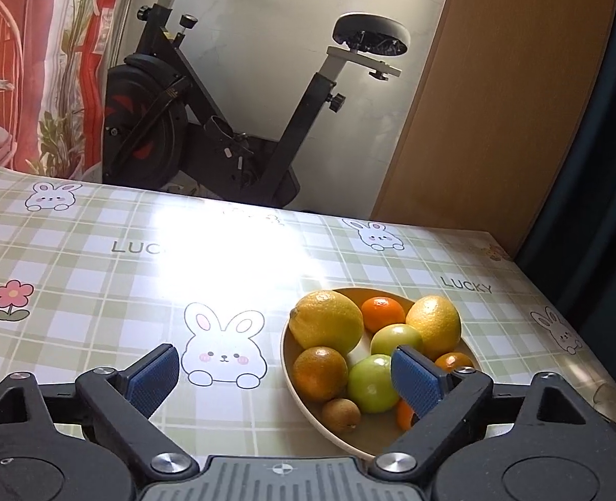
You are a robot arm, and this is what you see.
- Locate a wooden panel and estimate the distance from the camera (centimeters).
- (496, 92), 56.7 cm
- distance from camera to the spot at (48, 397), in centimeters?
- 7.7 cm.
